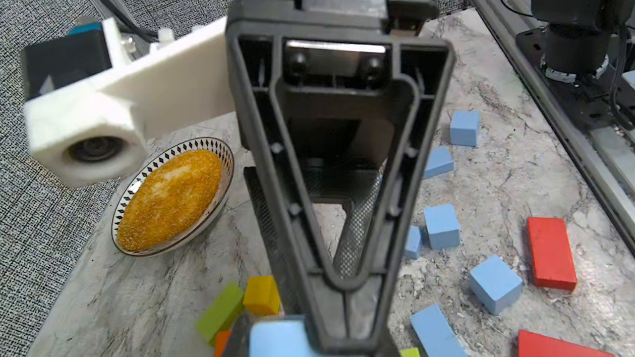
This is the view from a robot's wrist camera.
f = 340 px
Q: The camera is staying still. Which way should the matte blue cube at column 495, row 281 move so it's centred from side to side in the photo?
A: left
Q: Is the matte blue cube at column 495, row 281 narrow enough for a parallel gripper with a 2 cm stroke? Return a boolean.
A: False
